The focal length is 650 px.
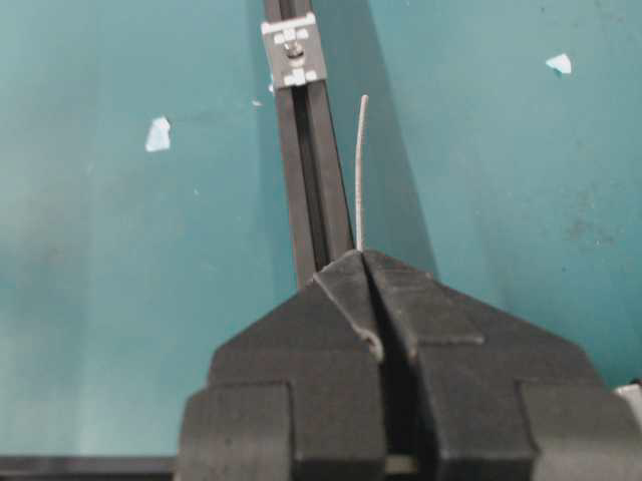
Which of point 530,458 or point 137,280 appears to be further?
point 137,280

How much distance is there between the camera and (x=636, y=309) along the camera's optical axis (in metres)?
0.217

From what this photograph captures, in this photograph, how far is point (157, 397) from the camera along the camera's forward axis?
227 millimetres

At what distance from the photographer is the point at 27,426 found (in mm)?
229

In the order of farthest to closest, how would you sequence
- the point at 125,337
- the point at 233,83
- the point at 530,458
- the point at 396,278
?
the point at 233,83 > the point at 125,337 > the point at 396,278 > the point at 530,458

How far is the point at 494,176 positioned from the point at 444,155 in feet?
0.072

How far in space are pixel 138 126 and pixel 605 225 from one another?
202 millimetres

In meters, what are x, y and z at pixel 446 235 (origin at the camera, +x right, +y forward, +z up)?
(0.048, 0.243, 0.005)

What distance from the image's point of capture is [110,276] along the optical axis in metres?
0.257

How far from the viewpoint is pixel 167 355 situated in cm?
23.5

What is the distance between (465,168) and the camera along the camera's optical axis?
25.8 centimetres

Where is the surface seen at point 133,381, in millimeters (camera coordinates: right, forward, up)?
(-65, 232, -47)

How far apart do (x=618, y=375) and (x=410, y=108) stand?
0.136 meters

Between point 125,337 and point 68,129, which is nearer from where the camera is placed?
point 125,337

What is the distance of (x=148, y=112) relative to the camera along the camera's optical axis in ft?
0.993

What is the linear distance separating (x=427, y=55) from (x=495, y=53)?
29 millimetres

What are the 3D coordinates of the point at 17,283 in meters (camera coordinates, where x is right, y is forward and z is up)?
(-0.121, 0.263, -0.014)

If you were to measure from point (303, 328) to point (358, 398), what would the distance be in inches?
0.83

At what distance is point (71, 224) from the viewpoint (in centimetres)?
27.4

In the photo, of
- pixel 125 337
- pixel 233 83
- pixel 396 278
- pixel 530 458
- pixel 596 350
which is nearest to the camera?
pixel 530 458

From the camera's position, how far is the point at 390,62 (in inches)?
11.63

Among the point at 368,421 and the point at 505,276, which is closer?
the point at 368,421

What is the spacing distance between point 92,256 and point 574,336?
185 mm
